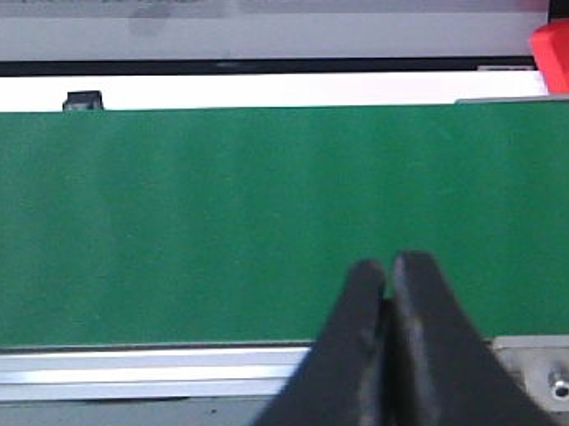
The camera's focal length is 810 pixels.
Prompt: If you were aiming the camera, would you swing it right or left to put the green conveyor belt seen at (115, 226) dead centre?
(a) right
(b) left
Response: b

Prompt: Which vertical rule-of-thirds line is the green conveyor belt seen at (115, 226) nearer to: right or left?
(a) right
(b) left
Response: b

